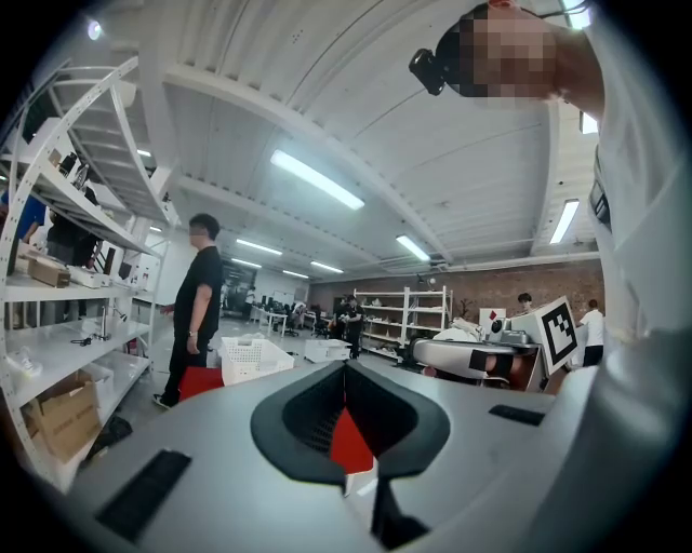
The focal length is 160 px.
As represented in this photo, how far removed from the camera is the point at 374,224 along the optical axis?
3139mm

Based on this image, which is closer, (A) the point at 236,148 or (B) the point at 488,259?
(A) the point at 236,148

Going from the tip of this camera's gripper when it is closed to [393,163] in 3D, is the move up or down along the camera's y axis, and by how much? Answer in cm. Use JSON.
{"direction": "up", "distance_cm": 142.7}

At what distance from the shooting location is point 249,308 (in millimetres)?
5992

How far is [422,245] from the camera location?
12.111 feet

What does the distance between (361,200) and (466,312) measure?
365.0 centimetres

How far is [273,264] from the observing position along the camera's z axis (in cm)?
588.6

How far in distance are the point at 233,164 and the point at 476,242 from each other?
4.726 m

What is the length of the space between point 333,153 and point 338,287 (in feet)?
17.402

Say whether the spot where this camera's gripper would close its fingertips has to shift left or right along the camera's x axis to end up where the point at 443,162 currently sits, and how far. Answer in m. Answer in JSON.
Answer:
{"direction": "right", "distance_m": 1.128}

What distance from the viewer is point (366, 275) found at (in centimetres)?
582.0

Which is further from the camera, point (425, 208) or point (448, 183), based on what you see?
point (425, 208)

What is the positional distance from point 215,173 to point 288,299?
4917 millimetres

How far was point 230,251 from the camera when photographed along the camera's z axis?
5417 millimetres

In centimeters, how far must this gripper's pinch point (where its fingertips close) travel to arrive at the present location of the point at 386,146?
205.8

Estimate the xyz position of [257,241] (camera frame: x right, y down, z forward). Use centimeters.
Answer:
(-271.1, -118.0, 471.9)

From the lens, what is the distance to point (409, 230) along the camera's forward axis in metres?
3.154

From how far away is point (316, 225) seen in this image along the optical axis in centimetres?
346.4

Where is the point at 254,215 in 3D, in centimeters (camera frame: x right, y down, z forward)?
(-198.8, -140.9, 323.2)

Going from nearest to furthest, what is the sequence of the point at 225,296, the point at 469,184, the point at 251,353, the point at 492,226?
the point at 251,353 → the point at 469,184 → the point at 492,226 → the point at 225,296

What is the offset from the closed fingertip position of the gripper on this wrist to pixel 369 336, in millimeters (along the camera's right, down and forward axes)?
(740, 1702, 4700)

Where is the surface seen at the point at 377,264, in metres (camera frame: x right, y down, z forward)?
(1.022, -0.460, 4.968)

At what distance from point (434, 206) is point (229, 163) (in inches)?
124.02

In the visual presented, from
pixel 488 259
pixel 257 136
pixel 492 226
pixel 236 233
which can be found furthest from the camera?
pixel 236 233

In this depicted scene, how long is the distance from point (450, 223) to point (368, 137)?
210.1 centimetres

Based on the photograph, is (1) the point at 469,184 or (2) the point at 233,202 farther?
(2) the point at 233,202

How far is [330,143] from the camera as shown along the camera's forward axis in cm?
138.7
